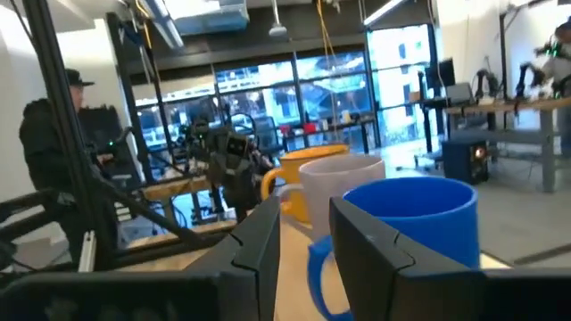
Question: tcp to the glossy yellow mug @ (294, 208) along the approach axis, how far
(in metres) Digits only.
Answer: 0.269

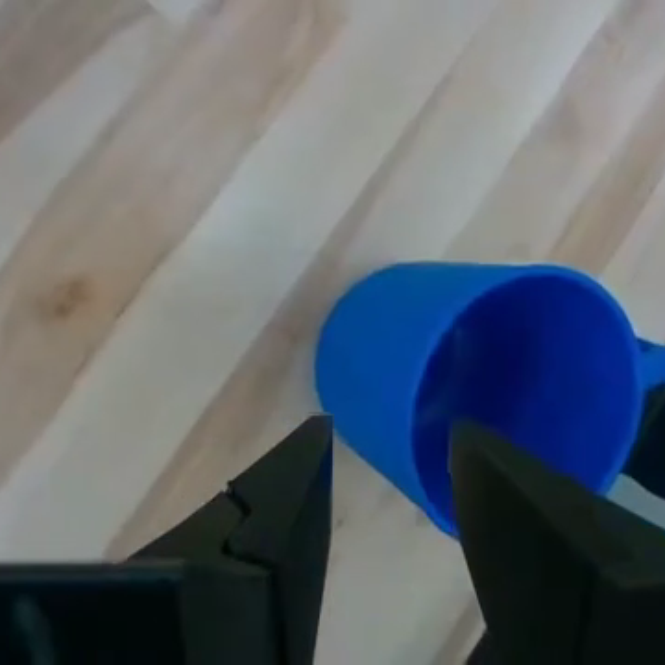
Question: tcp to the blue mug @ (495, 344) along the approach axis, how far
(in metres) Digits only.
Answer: 0.133

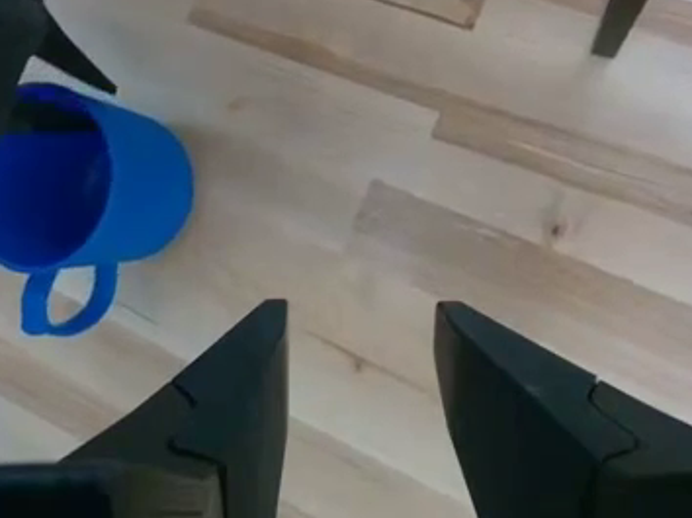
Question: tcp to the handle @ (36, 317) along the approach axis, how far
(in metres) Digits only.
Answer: 0.168

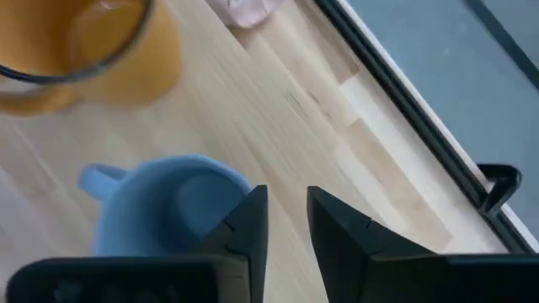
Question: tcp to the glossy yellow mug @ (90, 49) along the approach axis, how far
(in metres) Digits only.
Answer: 0.150

